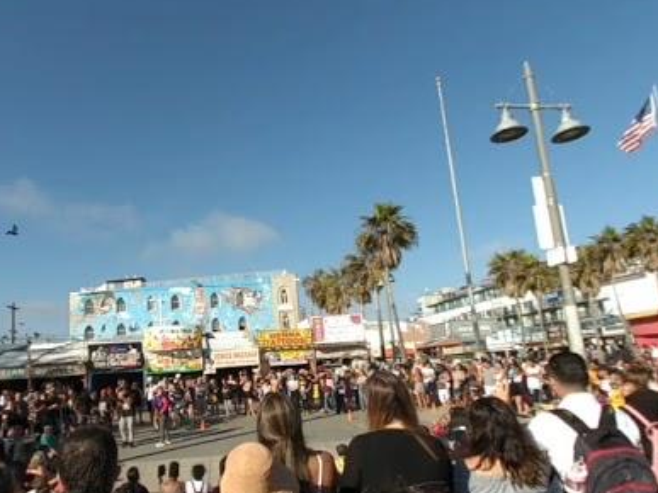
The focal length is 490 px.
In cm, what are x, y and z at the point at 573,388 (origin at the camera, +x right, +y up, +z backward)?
(176, -107, -392)

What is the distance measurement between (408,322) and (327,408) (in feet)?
145

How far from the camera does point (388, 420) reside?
3.41m

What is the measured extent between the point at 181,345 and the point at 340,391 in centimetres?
1262

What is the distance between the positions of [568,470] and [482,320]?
233 feet

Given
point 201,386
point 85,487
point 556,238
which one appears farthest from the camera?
point 201,386

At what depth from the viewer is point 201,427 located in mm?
17680

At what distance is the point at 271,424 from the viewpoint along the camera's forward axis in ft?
11.3

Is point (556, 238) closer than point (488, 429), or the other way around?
point (488, 429)

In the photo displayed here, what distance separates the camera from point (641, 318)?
154 feet

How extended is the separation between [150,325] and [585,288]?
126 ft

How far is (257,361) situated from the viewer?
99.4 feet

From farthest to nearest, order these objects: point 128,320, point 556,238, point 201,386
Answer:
point 128,320
point 201,386
point 556,238

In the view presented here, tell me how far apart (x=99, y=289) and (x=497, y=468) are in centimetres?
4609

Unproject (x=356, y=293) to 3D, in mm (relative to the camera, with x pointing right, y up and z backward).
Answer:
(1861, -3715, -38638)

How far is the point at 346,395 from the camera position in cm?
1995

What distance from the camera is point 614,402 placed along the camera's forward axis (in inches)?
253

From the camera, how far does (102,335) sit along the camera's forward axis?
41433 millimetres

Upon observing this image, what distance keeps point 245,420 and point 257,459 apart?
18433 mm

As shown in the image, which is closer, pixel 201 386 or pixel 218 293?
pixel 201 386

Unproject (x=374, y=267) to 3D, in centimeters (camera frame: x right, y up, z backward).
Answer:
(289, -157, -3458)

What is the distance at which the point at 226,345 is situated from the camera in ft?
102

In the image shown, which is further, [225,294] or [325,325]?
[225,294]
